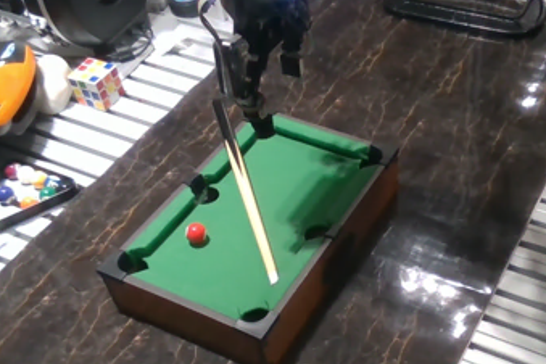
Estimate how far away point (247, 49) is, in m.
0.765
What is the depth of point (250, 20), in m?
0.728
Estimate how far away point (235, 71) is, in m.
0.735
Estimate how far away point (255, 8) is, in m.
0.718
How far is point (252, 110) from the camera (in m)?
0.795
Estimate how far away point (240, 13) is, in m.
0.725
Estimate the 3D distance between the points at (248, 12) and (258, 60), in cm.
5.4
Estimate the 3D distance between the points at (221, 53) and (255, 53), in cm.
4.7
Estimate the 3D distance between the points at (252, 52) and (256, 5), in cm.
5.8
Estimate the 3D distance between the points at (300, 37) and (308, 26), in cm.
1.8
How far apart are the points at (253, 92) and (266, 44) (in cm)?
5.2
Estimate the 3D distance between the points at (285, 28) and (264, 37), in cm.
3.6
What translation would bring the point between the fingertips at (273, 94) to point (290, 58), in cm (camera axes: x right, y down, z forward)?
1.9, -4.2, 0.9
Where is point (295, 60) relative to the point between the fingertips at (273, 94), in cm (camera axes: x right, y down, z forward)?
2.5, -4.0, 0.7
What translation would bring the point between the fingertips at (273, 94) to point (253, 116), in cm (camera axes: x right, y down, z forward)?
-1.6, 3.2, -3.6
